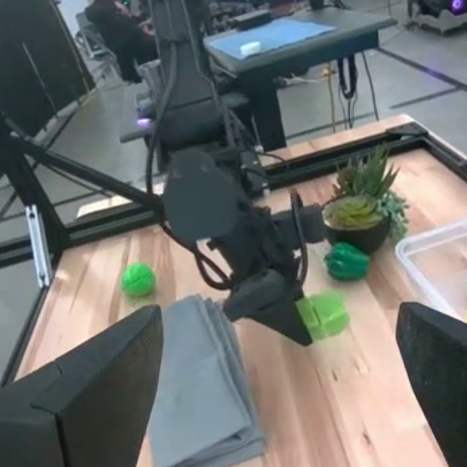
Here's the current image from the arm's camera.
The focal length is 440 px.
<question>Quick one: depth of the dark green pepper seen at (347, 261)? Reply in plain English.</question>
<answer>The distance from the camera to the dark green pepper seen at (347, 261) is 569 mm.</answer>
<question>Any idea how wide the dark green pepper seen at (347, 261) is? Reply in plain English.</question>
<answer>The estimated width of the dark green pepper seen at (347, 261) is 55 mm.</answer>
